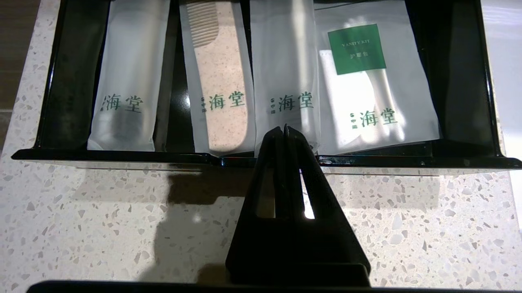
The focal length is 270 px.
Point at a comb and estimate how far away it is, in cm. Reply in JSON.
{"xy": [220, 81], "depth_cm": 15.3}
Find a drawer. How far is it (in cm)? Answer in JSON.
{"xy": [60, 154], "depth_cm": 11.8}
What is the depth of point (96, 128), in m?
0.138
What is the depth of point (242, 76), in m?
0.154
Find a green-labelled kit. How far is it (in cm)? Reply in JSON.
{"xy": [366, 86], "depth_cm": 14.8}
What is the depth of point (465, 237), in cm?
15.4
